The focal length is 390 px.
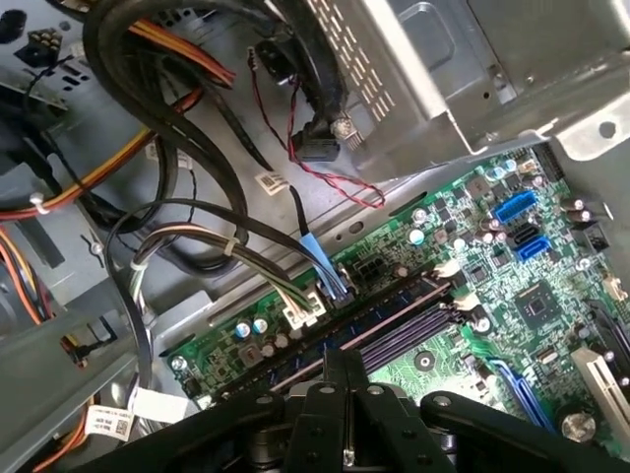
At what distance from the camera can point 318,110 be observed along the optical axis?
0.145m

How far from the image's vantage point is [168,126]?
15.1 centimetres

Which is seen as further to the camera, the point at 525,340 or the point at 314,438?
the point at 525,340

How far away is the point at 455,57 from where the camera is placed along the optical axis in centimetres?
22.0

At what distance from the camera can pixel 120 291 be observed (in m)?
0.163

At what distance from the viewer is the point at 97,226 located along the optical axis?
17.0 cm

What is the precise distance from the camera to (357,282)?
0.704 ft

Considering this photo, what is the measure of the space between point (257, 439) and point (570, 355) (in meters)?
0.206

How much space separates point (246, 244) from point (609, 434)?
0.790 feet

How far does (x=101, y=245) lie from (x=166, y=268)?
6.2 cm

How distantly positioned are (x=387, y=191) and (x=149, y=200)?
13.7cm

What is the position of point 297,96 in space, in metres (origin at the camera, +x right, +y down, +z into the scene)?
(-0.010, -0.081, 0.217)

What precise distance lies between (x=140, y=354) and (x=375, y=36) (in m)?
0.160

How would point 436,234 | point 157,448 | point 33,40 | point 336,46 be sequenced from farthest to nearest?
point 436,234 → point 33,40 → point 336,46 → point 157,448

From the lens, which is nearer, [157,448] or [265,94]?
[157,448]

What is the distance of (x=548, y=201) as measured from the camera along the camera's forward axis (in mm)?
215

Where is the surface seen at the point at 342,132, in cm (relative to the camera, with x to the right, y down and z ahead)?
(1.0, -4.1, 14.8)

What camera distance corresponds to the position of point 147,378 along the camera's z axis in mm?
185

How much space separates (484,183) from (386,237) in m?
0.060

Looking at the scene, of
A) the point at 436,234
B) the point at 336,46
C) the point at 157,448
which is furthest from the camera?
the point at 436,234

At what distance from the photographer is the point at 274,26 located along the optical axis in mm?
118

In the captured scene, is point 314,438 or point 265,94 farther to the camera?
point 265,94

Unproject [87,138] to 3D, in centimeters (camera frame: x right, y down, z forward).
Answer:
(-12.9, -5.8, 21.8)
